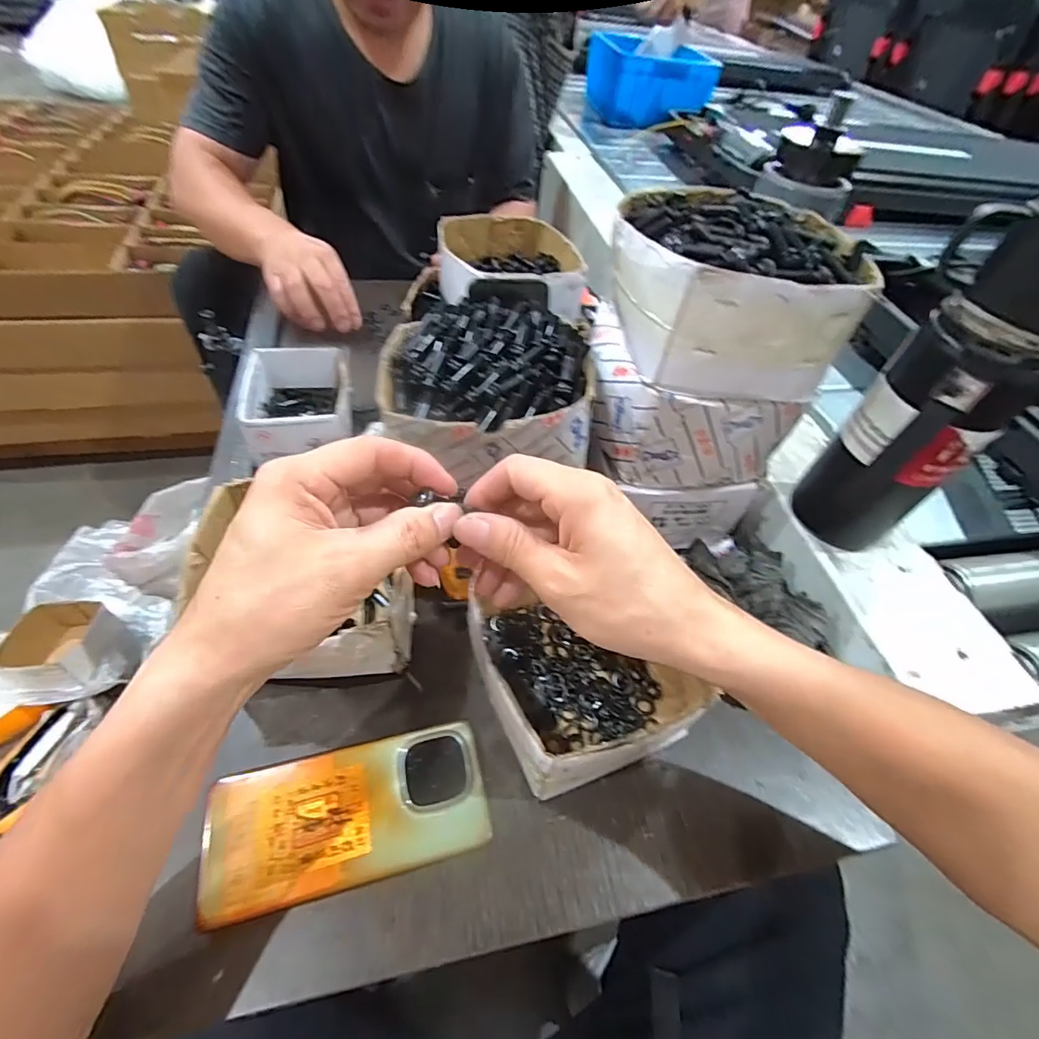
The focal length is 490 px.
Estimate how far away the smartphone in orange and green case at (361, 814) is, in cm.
30.5
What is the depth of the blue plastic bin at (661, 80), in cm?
126.1
